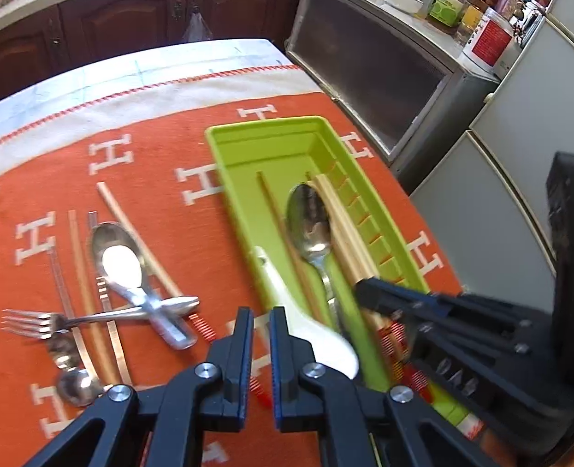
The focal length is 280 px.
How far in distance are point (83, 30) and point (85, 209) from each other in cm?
69.9

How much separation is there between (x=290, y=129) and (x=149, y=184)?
142 mm

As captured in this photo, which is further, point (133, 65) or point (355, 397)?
point (133, 65)

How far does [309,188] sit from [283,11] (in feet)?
2.94

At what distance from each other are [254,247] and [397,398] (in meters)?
0.13

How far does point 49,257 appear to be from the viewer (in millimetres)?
178

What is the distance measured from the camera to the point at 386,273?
230 mm

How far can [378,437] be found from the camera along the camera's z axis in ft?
0.20

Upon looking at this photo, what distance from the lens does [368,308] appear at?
0.558 feet

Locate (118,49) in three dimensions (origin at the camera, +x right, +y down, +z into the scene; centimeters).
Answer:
(-47.7, -54.6, 59.2)

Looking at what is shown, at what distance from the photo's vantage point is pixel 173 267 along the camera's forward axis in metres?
0.21

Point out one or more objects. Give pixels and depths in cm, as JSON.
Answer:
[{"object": "fork", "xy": [41, 320], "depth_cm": 15.0}, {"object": "big spoon", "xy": [120, 262], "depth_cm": 18.7}]

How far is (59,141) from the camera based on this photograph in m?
0.23

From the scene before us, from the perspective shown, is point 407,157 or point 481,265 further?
point 407,157

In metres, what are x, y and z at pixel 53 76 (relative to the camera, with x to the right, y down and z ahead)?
(-0.658, -0.464, 0.510)

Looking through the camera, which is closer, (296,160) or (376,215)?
(376,215)

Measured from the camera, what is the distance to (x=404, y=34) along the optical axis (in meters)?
0.50

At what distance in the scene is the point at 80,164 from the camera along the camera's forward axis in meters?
0.23
